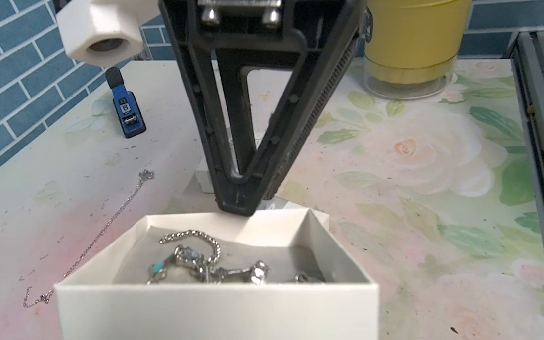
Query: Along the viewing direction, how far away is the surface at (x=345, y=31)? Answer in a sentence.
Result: The surface at (x=345, y=31) is at a depth of 10.7 centimeters.
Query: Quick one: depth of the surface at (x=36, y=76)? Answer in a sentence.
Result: Measured from the camera, the surface at (x=36, y=76) is 56.1 centimeters away.
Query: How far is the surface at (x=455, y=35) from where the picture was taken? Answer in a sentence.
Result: In this image, the depth of the surface at (x=455, y=35) is roughly 43.5 centimeters.
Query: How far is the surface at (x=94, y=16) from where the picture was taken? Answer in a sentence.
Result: The surface at (x=94, y=16) has a depth from the camera of 13.2 centimeters.
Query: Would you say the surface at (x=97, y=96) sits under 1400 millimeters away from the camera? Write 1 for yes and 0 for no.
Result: 1
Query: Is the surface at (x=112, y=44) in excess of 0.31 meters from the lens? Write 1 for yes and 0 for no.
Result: 0
